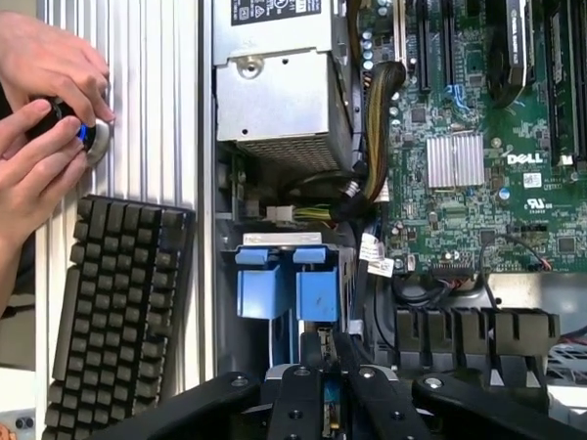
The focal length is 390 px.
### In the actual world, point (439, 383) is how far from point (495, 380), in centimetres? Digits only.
17.5

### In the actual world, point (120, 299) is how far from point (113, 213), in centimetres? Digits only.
8.6

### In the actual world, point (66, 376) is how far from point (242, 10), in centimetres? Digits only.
38.7

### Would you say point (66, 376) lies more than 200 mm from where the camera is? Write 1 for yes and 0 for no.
1

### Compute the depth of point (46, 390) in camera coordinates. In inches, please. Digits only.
17.1

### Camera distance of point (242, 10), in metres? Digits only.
0.215

